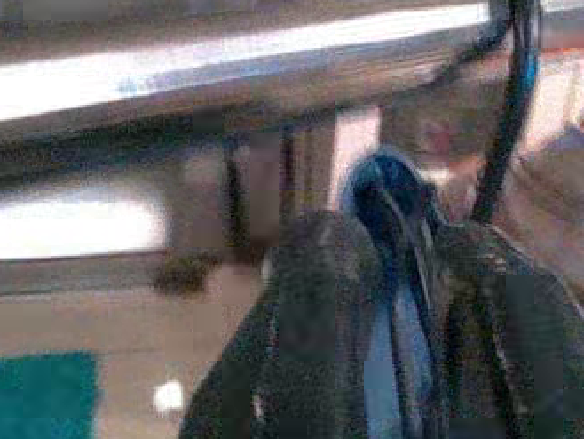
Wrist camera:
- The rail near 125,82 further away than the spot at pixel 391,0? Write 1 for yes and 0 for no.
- 0
